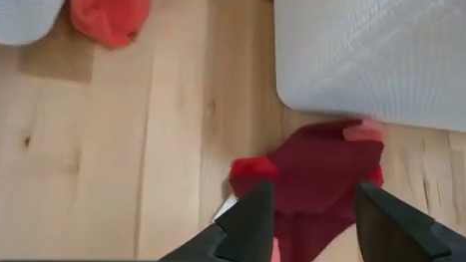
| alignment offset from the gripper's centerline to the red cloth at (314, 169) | 1.9 centimetres to the right; 6.7 centimetres down |
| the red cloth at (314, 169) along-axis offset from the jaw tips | 16.1 centimetres |
